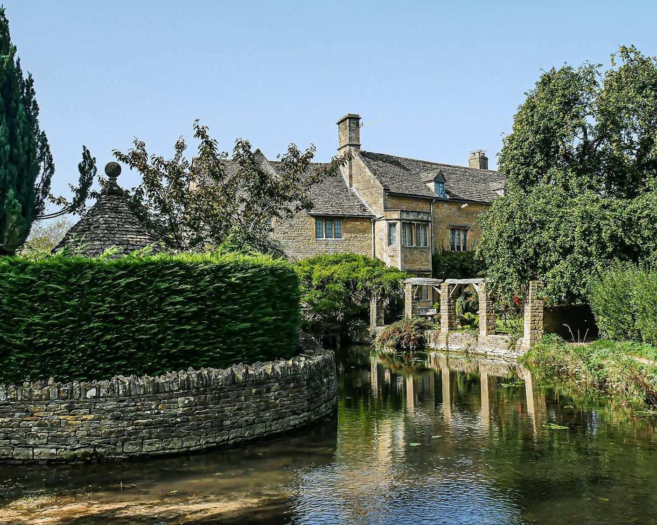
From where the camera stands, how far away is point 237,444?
13.1 meters

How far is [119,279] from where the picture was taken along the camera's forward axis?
1271 cm

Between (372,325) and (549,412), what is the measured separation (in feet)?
64.4

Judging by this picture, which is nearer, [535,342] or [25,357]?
[25,357]

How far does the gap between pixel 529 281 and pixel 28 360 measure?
2106 cm

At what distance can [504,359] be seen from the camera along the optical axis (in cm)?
2808

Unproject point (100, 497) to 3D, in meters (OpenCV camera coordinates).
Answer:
(-3.43, 3.54, 9.96)

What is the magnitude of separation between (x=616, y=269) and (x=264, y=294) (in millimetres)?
15413

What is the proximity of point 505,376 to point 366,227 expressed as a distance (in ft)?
64.5

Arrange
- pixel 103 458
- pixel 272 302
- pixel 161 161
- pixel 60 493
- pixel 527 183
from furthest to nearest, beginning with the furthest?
pixel 527 183 → pixel 161 161 → pixel 272 302 → pixel 103 458 → pixel 60 493

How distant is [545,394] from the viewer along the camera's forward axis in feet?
61.3

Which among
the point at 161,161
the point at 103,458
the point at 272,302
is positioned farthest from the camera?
the point at 161,161

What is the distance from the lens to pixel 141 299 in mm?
12836

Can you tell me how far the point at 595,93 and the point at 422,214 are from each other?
15089 mm

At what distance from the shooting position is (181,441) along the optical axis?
12.5 metres

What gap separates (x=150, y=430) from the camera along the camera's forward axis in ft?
40.2

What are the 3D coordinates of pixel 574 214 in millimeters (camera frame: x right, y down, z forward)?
(10249, -1987, 25622)

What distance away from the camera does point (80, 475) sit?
439 inches

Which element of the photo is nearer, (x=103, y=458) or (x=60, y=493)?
(x=60, y=493)

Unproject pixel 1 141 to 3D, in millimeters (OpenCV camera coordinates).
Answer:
(-10393, -3895, 20488)

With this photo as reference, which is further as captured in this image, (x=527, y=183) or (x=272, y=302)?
(x=527, y=183)

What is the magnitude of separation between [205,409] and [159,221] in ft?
43.1

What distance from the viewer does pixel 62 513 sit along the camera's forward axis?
30.6 ft
